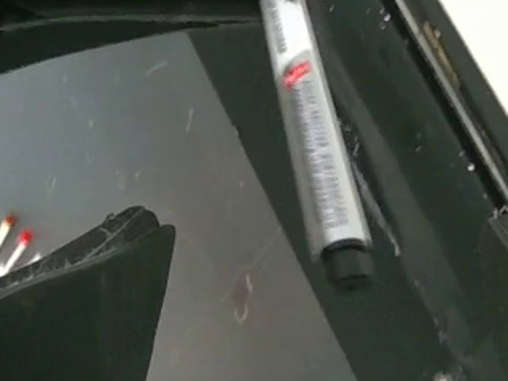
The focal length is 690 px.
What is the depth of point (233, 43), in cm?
42.4
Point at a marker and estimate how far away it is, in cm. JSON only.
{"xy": [320, 166], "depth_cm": 14.1}
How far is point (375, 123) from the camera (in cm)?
37.1
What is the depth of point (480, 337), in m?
0.351
